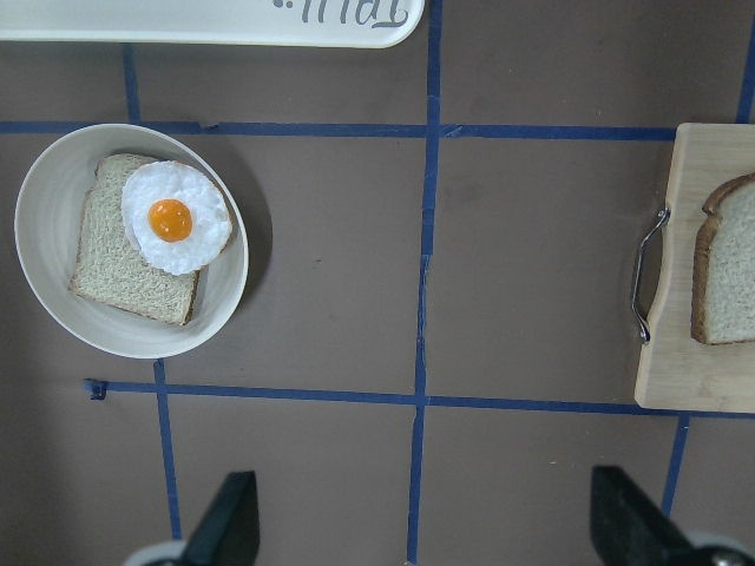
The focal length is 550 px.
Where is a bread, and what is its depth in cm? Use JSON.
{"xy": [724, 244], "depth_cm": 41.5}
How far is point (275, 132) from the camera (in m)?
0.441
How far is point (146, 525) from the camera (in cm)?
56.0
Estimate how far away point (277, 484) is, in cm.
53.5
